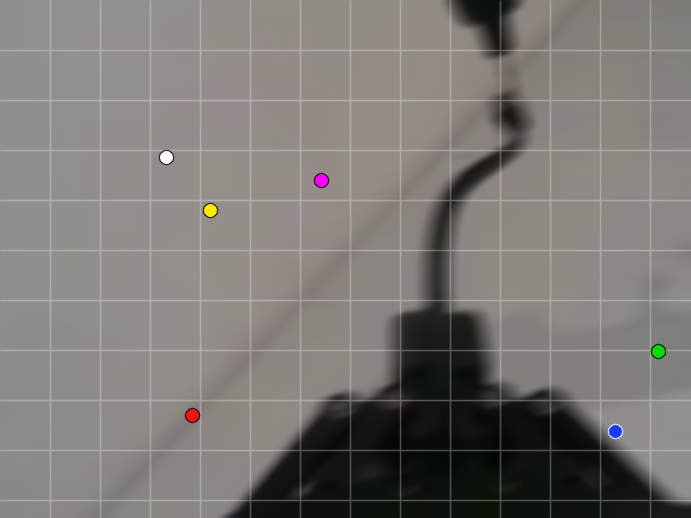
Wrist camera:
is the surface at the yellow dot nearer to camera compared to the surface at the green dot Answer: no
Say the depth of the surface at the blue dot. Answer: Roughly 0.298 metres.
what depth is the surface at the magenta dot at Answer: It's 0.611 metres away.
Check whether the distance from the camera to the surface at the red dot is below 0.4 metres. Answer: no
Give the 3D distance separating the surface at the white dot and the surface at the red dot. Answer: About 0.201 metres apart.
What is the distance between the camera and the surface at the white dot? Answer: It's 0.525 metres away.
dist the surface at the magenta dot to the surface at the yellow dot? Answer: Looks like 0.109 metres.
